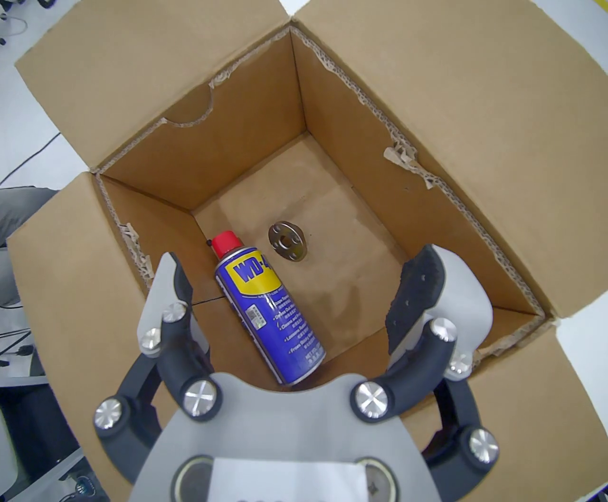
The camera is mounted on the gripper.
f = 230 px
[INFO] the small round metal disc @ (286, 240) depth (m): 0.30
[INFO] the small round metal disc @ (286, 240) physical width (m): 0.06
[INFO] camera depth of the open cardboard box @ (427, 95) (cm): 15
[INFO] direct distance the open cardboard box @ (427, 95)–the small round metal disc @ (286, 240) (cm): 21
